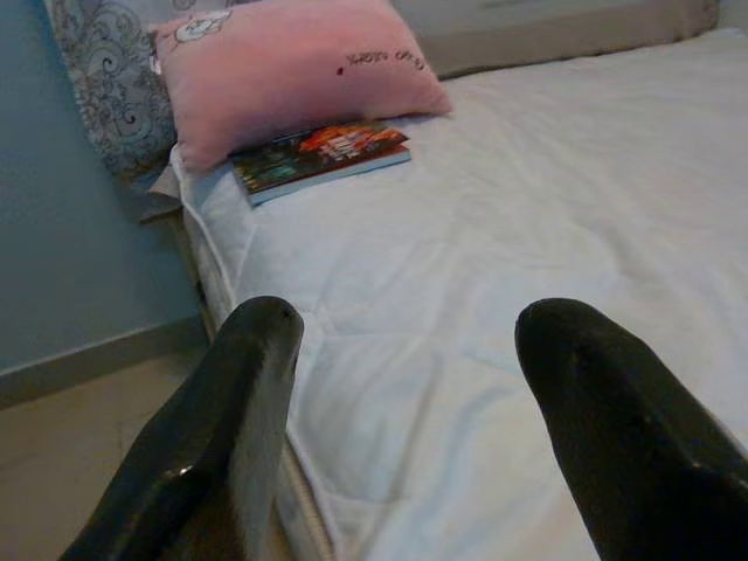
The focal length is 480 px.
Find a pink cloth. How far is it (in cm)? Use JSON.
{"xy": [263, 70], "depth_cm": 61.2}
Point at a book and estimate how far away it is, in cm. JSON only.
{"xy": [333, 152], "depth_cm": 58.4}
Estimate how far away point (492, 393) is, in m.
0.282
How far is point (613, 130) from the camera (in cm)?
63.2
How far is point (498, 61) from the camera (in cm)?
93.3
